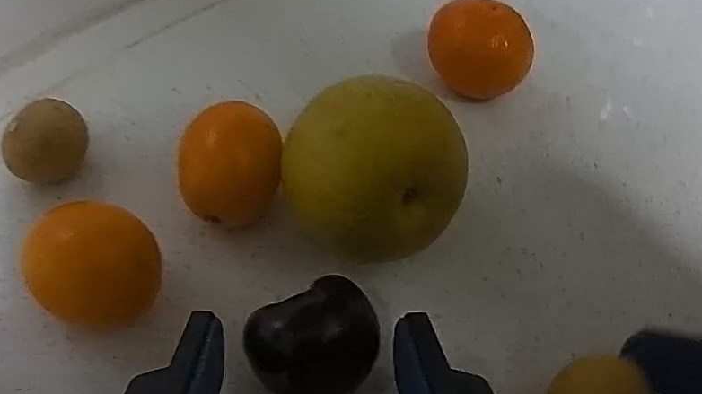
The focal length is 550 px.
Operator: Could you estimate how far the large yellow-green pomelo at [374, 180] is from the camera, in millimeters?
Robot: 122 mm
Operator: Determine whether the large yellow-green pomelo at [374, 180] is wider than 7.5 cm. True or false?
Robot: False
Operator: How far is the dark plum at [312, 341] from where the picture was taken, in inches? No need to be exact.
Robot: 4 in
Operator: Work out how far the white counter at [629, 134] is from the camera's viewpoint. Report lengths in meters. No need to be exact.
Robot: 0.19 m
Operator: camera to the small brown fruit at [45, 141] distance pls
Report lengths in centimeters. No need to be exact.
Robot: 15 cm
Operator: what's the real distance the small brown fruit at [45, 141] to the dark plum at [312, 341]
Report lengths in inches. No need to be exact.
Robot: 4 in
